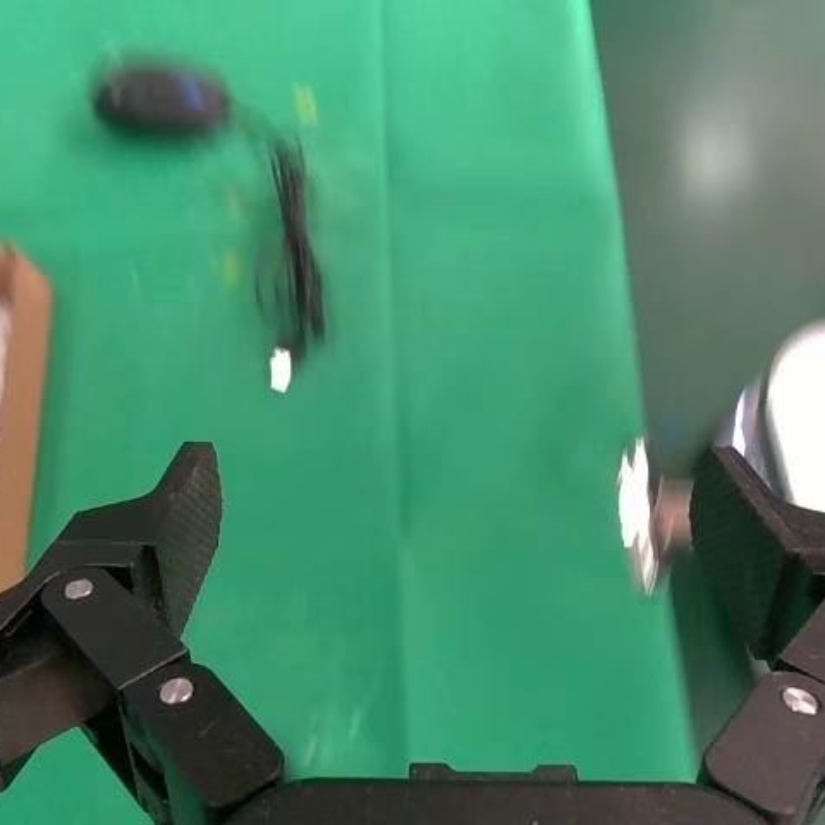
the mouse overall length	9.8cm
